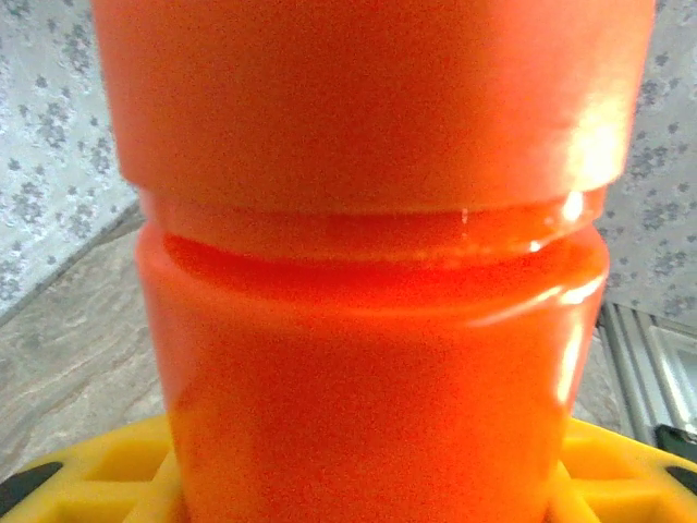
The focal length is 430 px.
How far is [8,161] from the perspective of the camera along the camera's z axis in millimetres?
415

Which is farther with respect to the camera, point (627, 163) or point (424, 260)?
point (627, 163)

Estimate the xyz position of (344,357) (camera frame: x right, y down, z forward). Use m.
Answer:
(-0.001, 0.010, 0.045)

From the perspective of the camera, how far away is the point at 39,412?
15.53 inches

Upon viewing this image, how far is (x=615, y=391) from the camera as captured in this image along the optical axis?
55.2 cm

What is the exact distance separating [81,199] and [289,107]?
59.3cm

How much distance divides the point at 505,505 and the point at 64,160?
0.57m

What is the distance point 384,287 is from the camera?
0.152 ft

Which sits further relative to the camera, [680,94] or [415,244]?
[680,94]

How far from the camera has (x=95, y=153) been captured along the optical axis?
0.53 meters

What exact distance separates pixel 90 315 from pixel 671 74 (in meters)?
0.71

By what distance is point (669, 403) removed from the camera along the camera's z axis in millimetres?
552

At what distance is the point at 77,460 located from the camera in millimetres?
63

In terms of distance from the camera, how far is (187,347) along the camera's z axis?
0.163ft

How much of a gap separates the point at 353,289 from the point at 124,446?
0.165ft

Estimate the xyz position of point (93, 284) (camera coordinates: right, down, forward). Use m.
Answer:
(-0.315, 0.027, 0.512)

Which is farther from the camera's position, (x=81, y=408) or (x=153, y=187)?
(x=81, y=408)

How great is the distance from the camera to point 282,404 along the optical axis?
0.156 feet

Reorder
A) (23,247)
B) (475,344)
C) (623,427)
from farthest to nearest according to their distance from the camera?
(623,427), (23,247), (475,344)

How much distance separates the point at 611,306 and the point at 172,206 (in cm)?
76.7

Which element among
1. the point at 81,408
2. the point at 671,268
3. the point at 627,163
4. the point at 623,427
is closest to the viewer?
the point at 81,408

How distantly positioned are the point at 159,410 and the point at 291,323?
1.445 feet

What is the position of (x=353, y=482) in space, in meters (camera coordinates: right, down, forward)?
(0.000, 0.026, 0.051)
